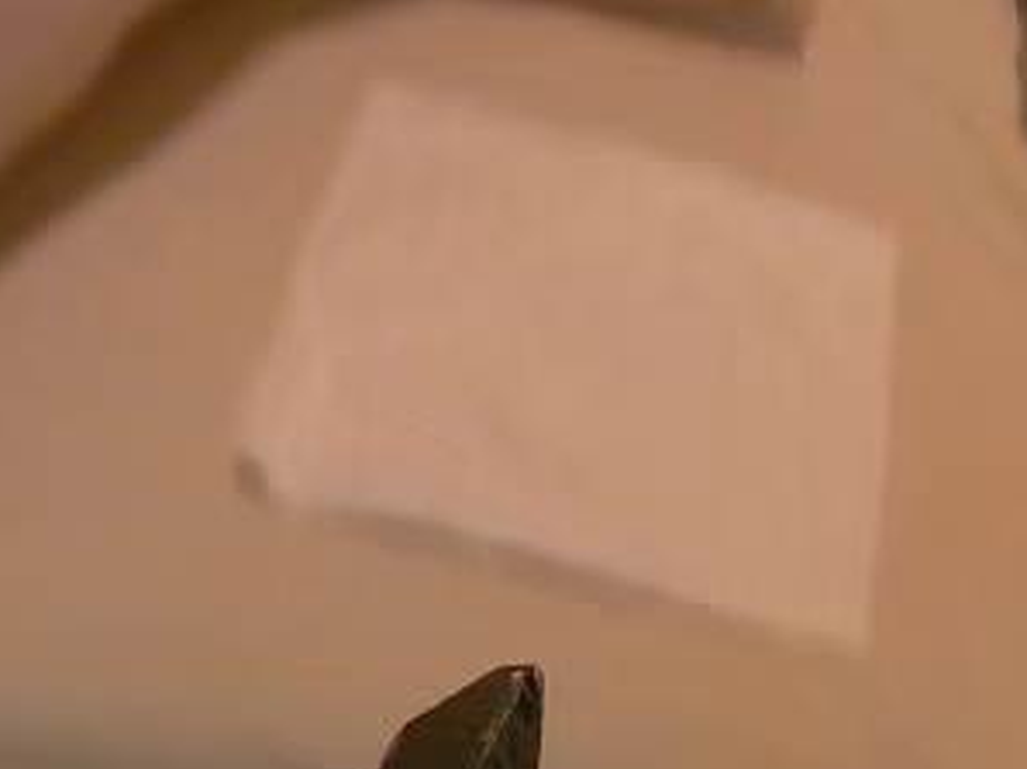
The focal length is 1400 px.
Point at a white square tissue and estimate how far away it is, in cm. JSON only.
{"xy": [591, 356], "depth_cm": 23.9}
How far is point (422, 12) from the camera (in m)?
0.27
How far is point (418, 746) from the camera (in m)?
0.10
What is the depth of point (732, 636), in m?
0.22
